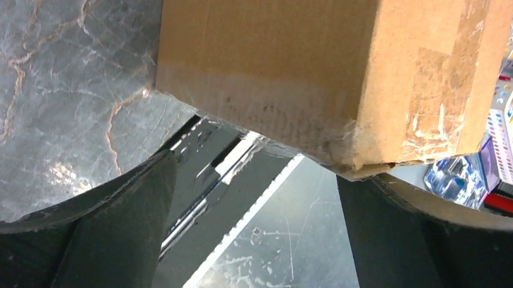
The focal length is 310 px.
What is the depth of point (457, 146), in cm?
13.7
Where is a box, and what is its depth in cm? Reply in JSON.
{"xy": [332, 45], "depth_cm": 10.0}
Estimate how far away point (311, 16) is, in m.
0.107
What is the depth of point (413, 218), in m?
0.075
